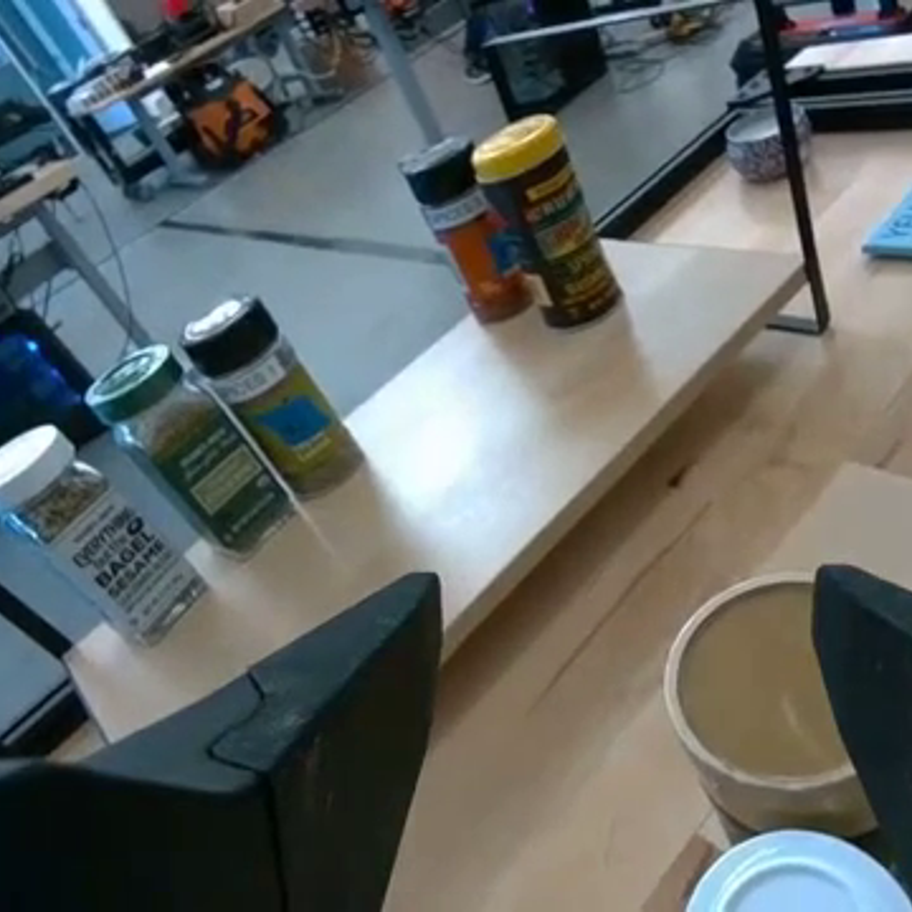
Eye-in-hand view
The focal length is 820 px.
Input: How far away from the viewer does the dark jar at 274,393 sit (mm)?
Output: 408 millimeters
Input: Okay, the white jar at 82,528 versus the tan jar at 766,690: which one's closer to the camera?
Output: The tan jar
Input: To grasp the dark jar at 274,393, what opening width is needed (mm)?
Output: 40 millimeters
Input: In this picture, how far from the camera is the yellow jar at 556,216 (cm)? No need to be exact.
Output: 44 centimeters
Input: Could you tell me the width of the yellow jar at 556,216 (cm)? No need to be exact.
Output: 4 centimeters
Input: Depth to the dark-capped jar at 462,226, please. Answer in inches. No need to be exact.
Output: 19 inches
